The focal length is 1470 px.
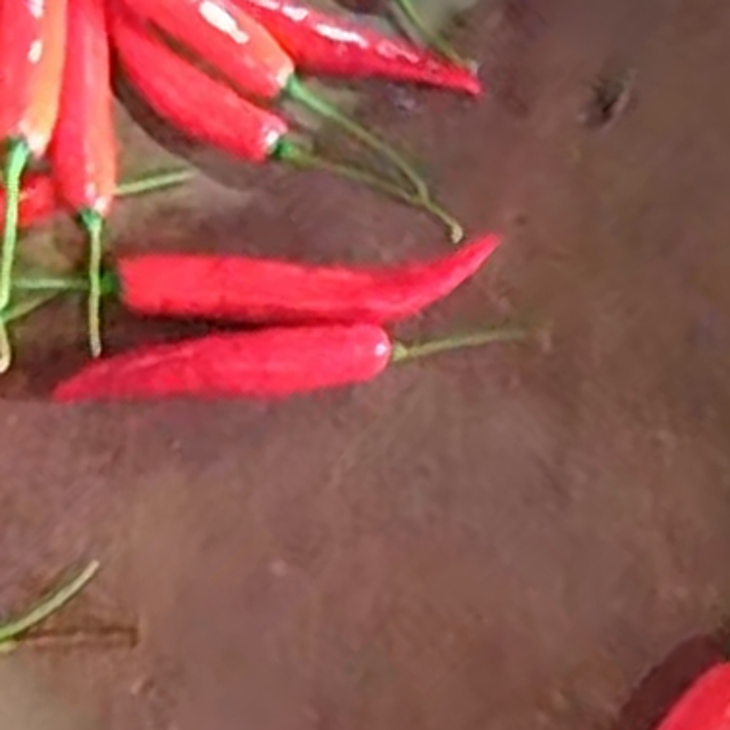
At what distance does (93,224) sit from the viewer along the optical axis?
52.5cm

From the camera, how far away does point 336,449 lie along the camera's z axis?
0.514 m

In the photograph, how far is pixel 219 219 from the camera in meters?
0.543

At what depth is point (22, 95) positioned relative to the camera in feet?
1.714

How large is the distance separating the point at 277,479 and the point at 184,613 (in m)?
0.057

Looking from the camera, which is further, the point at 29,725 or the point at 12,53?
the point at 12,53

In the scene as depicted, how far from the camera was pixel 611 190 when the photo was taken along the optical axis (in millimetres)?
581

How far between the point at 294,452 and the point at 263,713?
0.301 feet

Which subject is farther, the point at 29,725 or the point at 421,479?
the point at 421,479

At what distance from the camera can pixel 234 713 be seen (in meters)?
0.468

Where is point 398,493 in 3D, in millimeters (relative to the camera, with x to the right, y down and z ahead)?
(11, 44, 511)

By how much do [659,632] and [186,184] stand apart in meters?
0.235

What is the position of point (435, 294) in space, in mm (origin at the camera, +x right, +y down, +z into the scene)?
(24, -25, 520)

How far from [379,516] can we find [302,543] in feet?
0.094

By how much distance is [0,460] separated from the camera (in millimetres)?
502

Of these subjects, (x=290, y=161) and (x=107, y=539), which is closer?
(x=107, y=539)

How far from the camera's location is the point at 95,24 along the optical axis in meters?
0.547

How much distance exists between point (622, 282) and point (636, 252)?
0.053 ft

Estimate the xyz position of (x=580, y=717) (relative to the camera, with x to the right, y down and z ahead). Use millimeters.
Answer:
(69, 113, 481)

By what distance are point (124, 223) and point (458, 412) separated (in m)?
0.140

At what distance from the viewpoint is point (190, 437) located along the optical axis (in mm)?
512
